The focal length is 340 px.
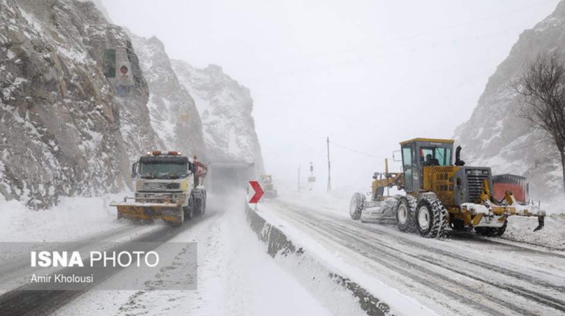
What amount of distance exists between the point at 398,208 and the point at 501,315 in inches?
306

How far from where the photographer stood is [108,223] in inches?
486

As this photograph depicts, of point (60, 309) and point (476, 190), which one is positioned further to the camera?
point (476, 190)

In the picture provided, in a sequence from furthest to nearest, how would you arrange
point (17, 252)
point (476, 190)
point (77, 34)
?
1. point (77, 34)
2. point (476, 190)
3. point (17, 252)

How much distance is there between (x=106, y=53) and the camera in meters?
26.1

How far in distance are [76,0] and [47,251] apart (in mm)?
27580

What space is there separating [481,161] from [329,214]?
45577mm

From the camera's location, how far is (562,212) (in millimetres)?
13008

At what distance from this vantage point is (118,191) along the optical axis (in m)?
20.2

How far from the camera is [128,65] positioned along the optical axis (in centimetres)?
2909

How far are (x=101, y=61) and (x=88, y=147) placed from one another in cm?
1031

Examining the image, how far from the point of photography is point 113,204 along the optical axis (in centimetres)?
1250

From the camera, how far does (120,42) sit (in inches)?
1080

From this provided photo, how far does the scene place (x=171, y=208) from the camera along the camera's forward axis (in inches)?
504

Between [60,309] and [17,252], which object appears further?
[17,252]

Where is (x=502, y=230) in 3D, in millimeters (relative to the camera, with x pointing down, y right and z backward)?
(2026, 6187, -9555)

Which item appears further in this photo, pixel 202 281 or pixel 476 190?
pixel 476 190

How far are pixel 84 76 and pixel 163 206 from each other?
12081mm

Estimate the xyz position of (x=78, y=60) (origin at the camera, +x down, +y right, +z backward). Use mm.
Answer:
(-5792, -12138, -20234)

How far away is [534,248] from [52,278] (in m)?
9.49

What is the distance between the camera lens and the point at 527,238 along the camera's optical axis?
30.1ft

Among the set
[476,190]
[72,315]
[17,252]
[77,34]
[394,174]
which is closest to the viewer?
[72,315]

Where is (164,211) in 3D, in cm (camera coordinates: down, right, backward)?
(200, -442, -1273)
